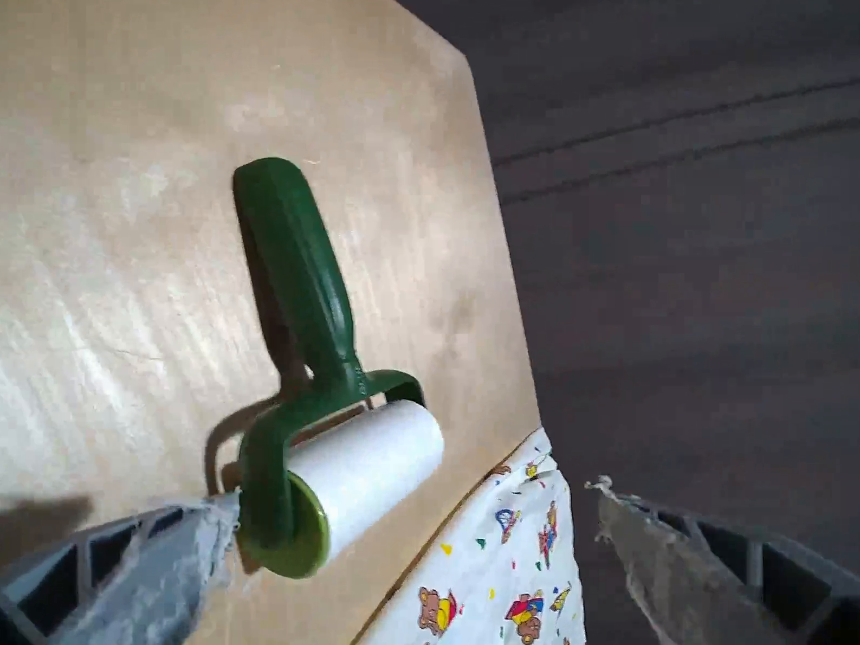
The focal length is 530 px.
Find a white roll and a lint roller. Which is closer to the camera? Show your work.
White roll: pixel (362, 466), depth ≈ 20.1 cm
Lint roller: pixel (309, 500), depth ≈ 17.4 cm
Comparison: 17.4 < 20.1
Closer to the camera: lint roller
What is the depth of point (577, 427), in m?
1.240
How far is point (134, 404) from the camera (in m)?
0.163
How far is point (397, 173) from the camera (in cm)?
35.8
